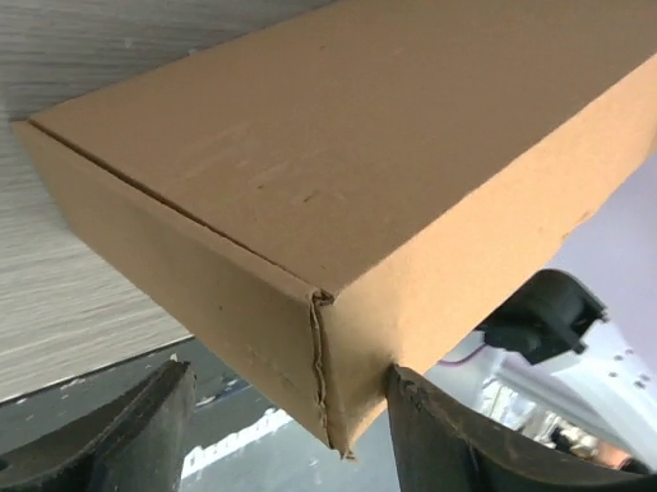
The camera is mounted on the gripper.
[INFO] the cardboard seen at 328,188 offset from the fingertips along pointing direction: 2.9 cm
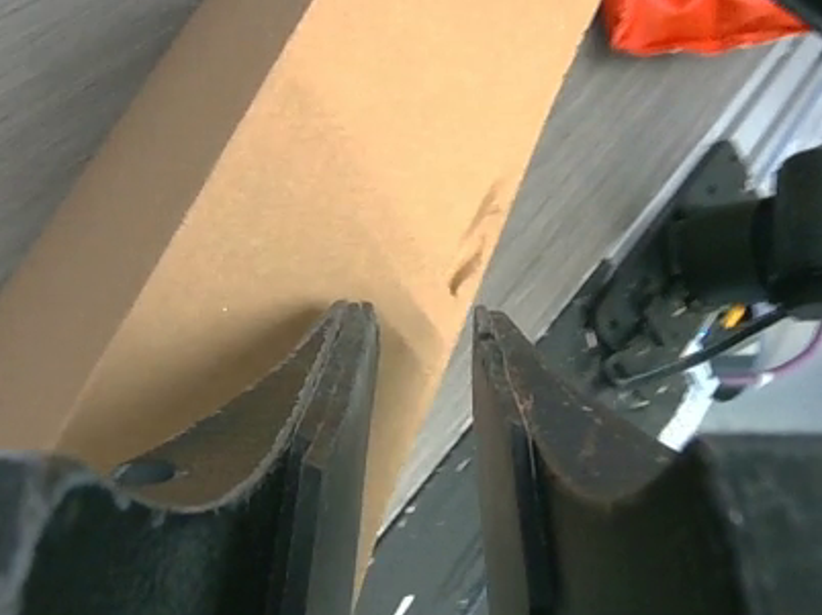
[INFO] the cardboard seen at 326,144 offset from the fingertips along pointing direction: 3.2 cm
